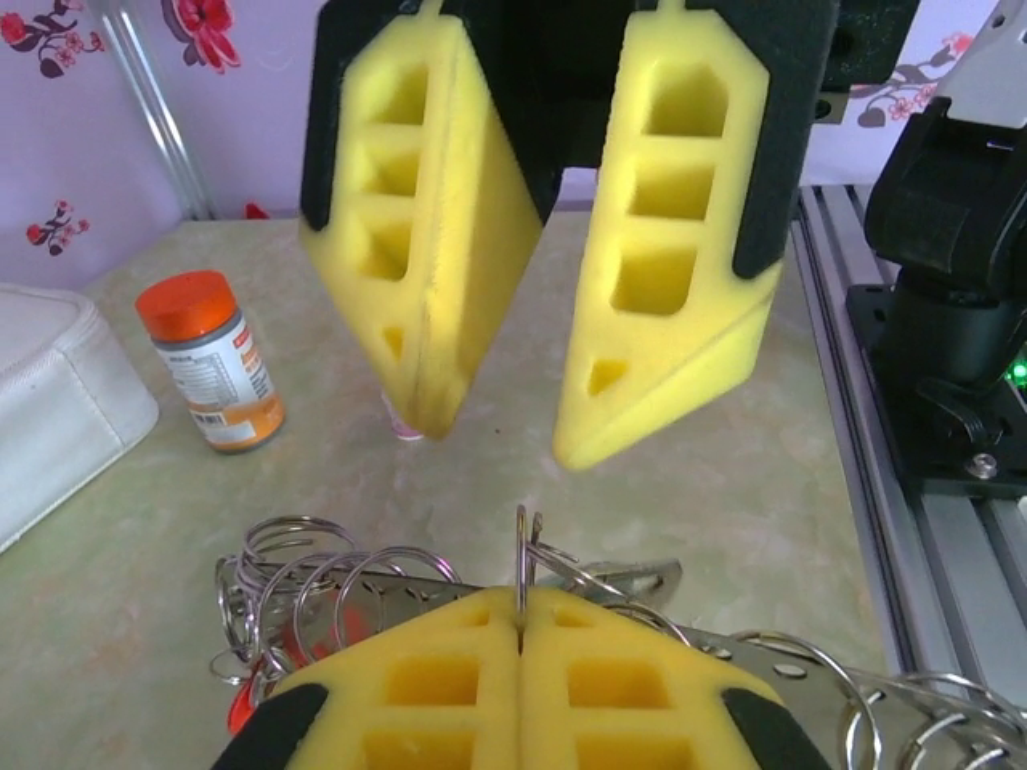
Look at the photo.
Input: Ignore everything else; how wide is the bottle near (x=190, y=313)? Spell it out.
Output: five centimetres
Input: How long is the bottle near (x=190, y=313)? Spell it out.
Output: twelve centimetres
